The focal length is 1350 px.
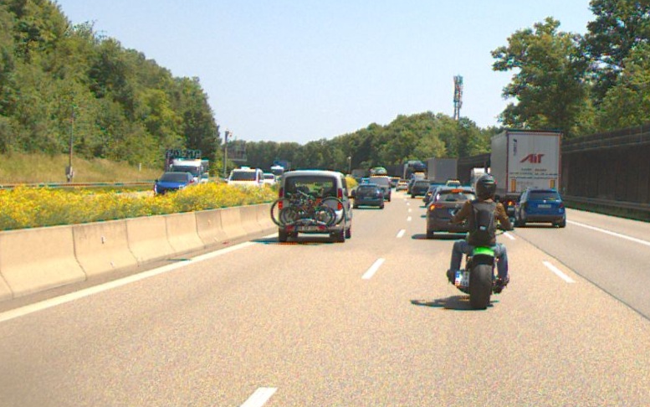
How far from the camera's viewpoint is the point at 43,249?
65.5 feet

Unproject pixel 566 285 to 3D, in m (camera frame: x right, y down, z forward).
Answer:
(3.76, 1.22, 20.87)

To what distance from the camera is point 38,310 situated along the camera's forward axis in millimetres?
16687

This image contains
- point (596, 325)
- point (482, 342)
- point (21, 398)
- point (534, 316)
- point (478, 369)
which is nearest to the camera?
point (21, 398)

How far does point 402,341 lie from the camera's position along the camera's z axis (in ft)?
43.9

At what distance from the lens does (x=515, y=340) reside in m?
13.4

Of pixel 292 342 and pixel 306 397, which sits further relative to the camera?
pixel 292 342

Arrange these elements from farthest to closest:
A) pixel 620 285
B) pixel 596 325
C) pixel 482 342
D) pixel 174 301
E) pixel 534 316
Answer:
pixel 620 285
pixel 174 301
pixel 534 316
pixel 596 325
pixel 482 342

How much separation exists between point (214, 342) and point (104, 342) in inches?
40.4

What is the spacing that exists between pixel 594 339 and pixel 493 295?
3.22 metres

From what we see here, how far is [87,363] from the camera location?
11.8 m

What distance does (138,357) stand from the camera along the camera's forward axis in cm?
1214

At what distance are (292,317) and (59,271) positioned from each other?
19.5 feet

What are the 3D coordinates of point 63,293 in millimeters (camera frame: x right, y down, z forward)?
(-3468, 1143, 18764)

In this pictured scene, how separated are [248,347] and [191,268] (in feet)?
39.9

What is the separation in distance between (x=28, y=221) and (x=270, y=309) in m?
4.83

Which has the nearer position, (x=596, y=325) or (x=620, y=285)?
(x=596, y=325)

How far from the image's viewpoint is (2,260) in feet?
59.6

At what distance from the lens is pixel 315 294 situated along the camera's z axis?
1891 cm

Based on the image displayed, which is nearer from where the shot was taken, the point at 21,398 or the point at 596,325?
the point at 21,398

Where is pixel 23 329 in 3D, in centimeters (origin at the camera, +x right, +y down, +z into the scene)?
(-308, 124, 1449)

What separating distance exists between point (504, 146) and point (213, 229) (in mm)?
30136

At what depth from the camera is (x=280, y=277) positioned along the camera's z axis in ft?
74.0
